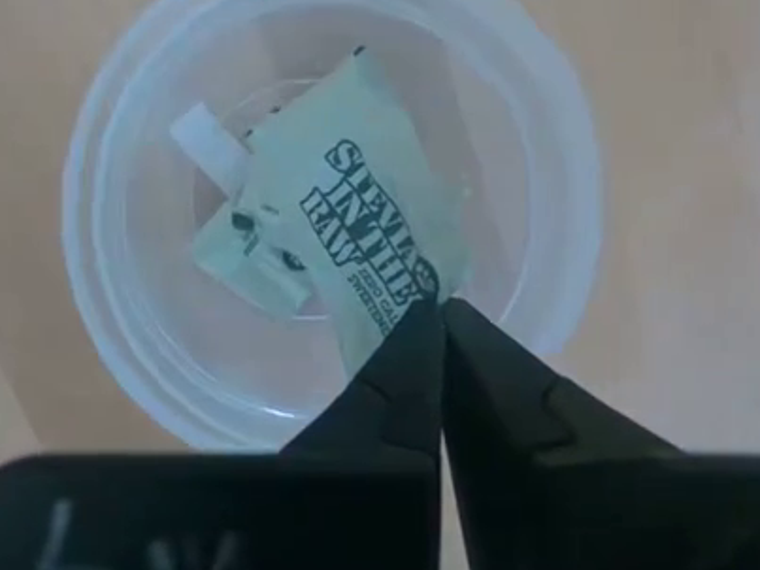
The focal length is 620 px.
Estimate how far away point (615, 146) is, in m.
0.192
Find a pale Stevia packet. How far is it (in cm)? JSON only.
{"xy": [346, 199], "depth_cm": 12.8}
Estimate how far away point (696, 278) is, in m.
0.206
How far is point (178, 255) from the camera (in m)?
0.160
